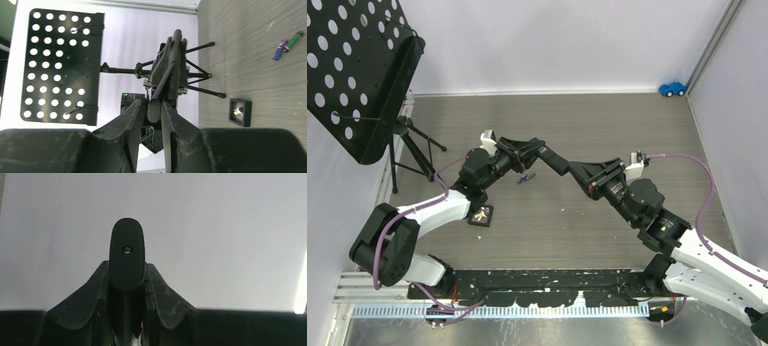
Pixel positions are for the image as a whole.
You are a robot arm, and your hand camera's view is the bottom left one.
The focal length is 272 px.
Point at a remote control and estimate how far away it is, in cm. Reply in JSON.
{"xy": [126, 240], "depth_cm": 11.5}
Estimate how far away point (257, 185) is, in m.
0.794
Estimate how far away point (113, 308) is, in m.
0.111
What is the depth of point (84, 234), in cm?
73.9
